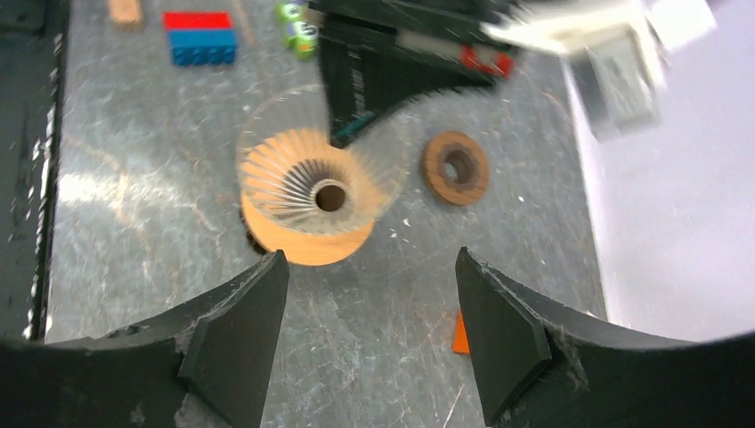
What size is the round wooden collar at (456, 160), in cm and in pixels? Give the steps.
Actual size ≈ 9.9 cm
Opposite edges: (456, 131), (456, 204)
Apparent size = 204 - 131 = 73 px
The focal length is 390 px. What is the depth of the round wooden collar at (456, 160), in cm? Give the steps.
Distance from the camera = focal length × actual size / apparent size = 390 × 9.9 / 73 = 52.9 cm
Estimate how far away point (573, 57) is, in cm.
15.0
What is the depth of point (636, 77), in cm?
14.6
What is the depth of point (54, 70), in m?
0.351
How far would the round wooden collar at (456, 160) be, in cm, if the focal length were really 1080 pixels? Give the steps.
Distance from the camera = focal length × actual size / apparent size = 1080 × 9.9 / 73 = 146.5 cm
